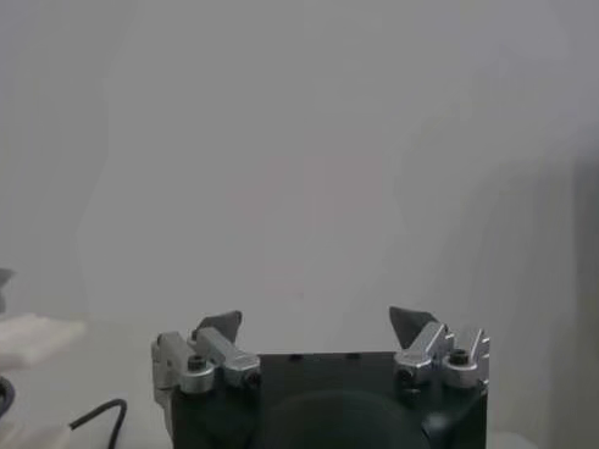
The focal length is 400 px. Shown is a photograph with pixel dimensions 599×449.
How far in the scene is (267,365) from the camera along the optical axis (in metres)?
0.17

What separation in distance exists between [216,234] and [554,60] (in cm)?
55.9

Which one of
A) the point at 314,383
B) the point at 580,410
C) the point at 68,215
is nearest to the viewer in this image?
the point at 314,383

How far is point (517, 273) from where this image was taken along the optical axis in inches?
21.94

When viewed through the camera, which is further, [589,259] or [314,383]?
[589,259]

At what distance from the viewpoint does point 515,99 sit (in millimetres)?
580

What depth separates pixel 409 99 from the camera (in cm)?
55.6

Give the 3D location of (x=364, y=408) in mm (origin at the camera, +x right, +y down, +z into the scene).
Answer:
(22, 62, 133)

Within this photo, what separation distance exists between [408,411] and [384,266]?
1.321ft

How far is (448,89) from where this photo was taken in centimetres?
56.6

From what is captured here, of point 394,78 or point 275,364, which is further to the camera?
point 394,78

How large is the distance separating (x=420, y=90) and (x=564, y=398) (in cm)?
47.6

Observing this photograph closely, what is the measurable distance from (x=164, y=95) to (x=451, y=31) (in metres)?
0.41

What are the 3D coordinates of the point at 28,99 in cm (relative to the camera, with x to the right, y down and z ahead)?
(-33.0, -15.2, 49.3)

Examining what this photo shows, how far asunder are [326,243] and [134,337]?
0.26 metres

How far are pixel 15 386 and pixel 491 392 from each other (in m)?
0.60

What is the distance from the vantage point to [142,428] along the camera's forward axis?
0.47 metres

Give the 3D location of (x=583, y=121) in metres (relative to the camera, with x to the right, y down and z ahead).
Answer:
(0.428, -0.155, 0.595)

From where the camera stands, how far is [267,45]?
0.54 metres

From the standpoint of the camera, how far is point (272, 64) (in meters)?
0.53

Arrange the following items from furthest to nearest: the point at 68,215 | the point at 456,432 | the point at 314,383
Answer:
1. the point at 68,215
2. the point at 314,383
3. the point at 456,432

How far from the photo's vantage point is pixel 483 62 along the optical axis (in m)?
0.58

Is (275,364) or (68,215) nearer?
(275,364)
